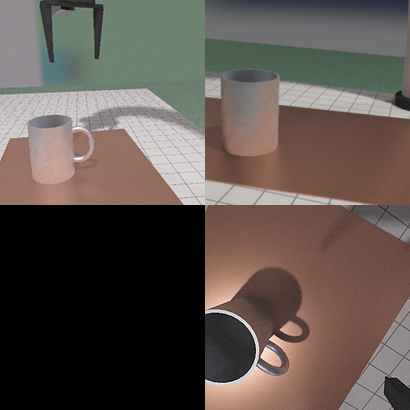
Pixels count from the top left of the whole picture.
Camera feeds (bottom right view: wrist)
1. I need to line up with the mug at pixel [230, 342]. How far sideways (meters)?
My estimate is 0.093 meters left.
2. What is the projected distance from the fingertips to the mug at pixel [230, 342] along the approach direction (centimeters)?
18.9 centimeters forward.
